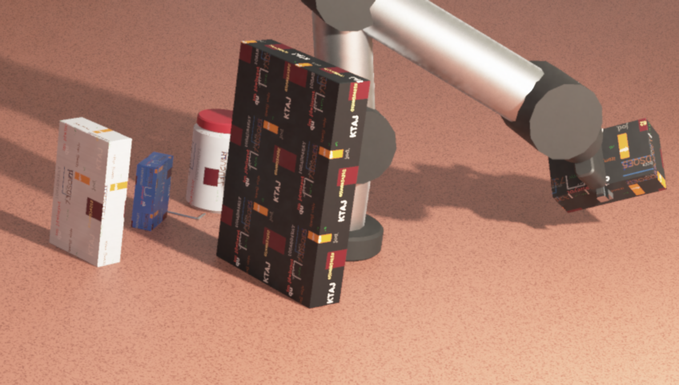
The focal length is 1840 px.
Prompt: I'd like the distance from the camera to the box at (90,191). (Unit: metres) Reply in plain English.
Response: Measured from the camera, the box at (90,191) is 2.33 m away.

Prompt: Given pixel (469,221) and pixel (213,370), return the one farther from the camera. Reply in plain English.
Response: Comparing how far pixel (469,221) and pixel (213,370) are from the camera, the farther is pixel (469,221).

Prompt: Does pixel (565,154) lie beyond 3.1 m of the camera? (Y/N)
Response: N

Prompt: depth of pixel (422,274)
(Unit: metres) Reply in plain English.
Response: Pixel (422,274) is at a depth of 2.47 m.

